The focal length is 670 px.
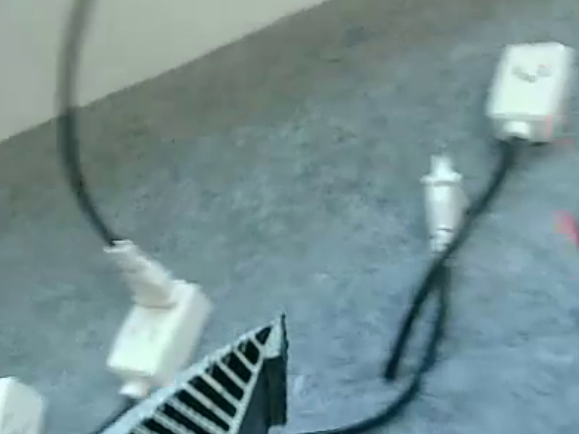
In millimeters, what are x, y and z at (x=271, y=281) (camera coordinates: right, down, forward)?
(-9, 30, 311)

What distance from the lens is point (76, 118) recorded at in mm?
470

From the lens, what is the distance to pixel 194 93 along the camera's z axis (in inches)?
17.10

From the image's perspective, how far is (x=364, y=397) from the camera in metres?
0.256

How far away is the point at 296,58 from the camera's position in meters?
0.417

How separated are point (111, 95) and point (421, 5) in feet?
0.723

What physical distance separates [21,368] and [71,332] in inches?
1.17

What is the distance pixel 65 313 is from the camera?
0.350 meters

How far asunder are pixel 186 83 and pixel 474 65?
7.48 inches

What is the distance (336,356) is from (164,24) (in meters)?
0.288

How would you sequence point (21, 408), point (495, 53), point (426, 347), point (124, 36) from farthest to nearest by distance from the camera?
point (124, 36) → point (495, 53) → point (21, 408) → point (426, 347)

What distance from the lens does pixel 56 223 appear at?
402mm

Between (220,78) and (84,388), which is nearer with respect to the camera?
(84,388)

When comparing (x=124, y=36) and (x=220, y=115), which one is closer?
(x=220, y=115)

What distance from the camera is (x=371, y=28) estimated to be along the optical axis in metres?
0.408

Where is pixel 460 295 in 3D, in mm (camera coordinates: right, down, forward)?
(69, 32, 268)

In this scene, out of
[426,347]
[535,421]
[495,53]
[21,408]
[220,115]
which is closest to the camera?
[535,421]

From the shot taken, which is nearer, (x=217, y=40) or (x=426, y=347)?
(x=426, y=347)

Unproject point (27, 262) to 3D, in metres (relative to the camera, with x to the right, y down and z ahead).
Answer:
(-0.150, 0.026, 0.389)

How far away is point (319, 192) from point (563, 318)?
134 millimetres

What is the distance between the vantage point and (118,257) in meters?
0.292

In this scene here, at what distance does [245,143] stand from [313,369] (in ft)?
0.506

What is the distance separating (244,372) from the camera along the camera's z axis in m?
0.115
